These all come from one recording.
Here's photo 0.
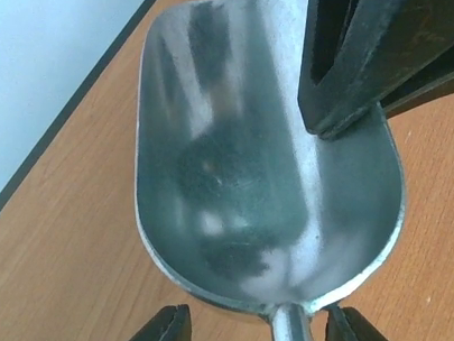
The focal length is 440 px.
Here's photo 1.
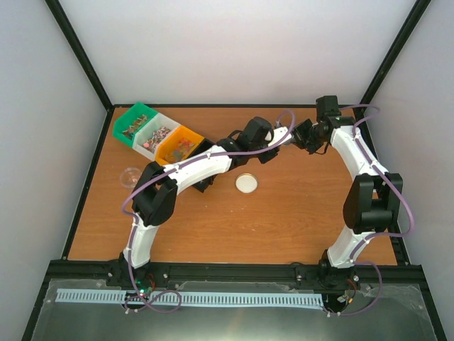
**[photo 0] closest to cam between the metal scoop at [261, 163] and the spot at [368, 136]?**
spot at [368, 136]

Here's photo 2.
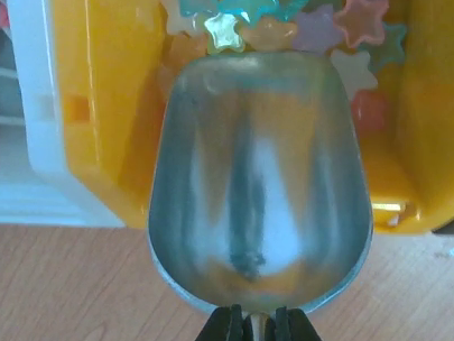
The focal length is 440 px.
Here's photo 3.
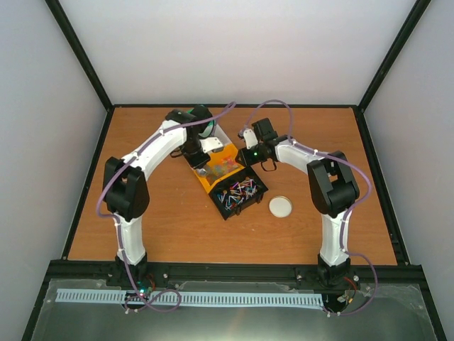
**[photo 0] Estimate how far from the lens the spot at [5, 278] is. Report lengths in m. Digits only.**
0.363

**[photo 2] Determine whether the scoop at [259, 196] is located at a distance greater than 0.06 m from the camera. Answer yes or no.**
yes

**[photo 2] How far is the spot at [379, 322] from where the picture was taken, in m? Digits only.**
0.220

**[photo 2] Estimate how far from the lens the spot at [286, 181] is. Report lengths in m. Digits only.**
0.130

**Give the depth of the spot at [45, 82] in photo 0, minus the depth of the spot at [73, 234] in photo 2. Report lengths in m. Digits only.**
0.219

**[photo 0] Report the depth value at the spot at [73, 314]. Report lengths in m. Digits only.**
0.321

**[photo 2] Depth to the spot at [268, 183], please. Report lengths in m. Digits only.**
0.130

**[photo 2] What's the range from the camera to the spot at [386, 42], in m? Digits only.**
0.169

